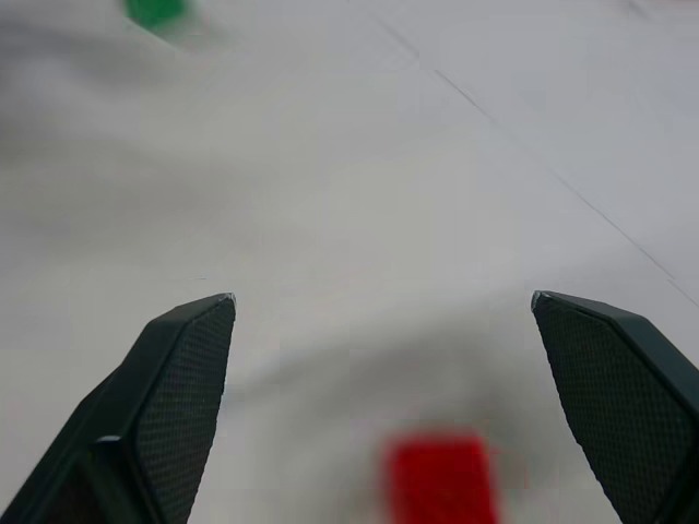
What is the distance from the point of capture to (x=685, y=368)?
6.4 centimetres

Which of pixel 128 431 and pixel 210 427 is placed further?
pixel 210 427

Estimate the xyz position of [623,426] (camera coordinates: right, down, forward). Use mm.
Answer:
(45, 27, 69)

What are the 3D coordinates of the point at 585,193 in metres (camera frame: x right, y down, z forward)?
(0.133, -0.038, 0.235)

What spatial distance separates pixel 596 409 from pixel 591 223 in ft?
0.577

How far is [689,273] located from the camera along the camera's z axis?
208mm

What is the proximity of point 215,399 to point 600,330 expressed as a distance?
0.239 feet

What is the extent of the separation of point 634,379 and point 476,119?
22.8 cm

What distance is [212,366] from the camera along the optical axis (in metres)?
0.085

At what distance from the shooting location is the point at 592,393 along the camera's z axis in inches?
3.03

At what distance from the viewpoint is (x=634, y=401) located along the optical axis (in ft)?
0.219

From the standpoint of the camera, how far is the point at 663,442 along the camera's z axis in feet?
0.201

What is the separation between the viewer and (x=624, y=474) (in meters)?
0.069

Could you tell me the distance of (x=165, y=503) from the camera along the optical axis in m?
0.063

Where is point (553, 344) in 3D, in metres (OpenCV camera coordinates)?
(0.045, 0.018, 0.091)

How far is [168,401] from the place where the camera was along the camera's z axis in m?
0.065

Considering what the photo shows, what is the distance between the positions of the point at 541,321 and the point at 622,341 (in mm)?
27

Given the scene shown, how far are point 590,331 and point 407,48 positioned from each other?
27.7 cm
